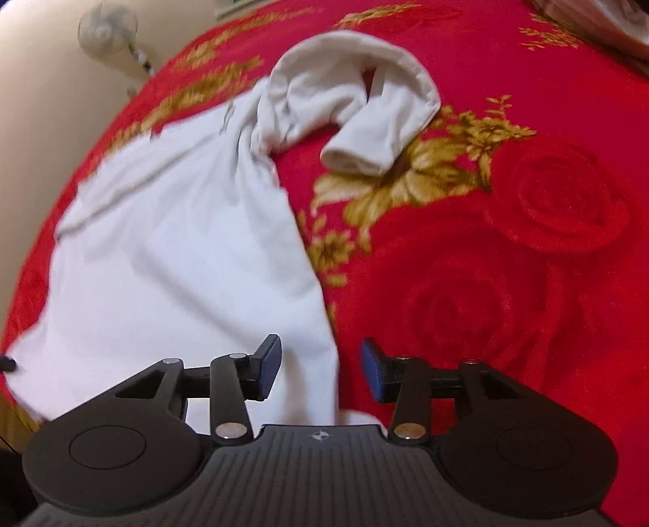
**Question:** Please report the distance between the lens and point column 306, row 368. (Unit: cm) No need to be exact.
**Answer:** The depth is 17cm.

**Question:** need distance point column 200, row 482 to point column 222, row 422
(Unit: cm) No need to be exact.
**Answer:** Close to 2cm.

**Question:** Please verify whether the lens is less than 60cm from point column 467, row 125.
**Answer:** Yes.

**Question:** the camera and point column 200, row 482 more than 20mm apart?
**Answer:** Yes.

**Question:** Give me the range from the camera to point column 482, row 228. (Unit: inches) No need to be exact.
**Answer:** Its depth is about 7in.

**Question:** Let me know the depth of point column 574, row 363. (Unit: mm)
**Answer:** Somewhere near 127mm.

